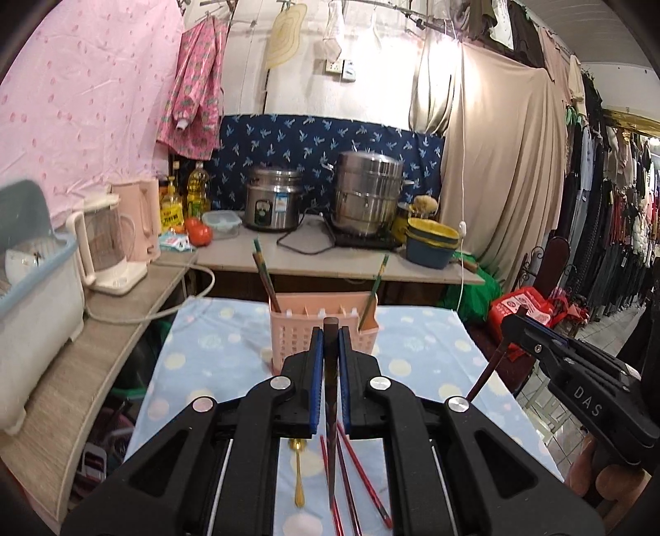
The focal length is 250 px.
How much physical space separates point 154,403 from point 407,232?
94.1 cm

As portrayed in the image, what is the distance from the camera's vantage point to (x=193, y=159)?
1095 millimetres

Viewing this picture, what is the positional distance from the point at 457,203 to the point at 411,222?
39.3cm

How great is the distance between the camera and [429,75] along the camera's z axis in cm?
100.3

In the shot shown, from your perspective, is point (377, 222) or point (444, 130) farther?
point (444, 130)

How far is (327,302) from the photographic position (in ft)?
1.455

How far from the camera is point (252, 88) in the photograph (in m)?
1.056

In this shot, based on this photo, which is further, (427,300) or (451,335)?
(427,300)

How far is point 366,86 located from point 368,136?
0.336 m

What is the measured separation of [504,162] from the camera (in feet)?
3.385

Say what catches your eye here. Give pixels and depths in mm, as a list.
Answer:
- dark chopstick (330, 396): 111 mm
- bench (417, 342): 555 mm
- pink caddy (289, 344): 393 mm

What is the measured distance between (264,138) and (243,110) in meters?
0.245

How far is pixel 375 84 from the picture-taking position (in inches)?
44.29

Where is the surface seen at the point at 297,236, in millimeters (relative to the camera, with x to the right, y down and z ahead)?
(-137, -130, 1045)

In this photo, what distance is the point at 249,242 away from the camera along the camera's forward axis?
0.920 metres

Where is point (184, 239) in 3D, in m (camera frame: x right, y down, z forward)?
(-0.500, -0.096, 0.764)

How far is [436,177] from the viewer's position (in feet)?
3.886

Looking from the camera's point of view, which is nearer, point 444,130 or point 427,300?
point 427,300
